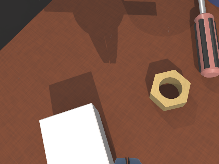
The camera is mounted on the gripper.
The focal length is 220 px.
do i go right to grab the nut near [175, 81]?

yes

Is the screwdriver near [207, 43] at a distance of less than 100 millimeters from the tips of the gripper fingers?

no

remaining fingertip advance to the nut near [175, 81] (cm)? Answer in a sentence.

Projected onto the approach axis, the distance from the fingertips to the nut near [175, 81] comes to 11.7 centimeters.

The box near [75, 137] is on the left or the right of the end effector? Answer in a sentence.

With the gripper as reference, the box near [75, 137] sits to the left.

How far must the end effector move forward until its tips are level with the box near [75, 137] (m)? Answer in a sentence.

The forward offset of the box near [75, 137] from the gripper's fingertips along the tool axis is 0.065 meters.

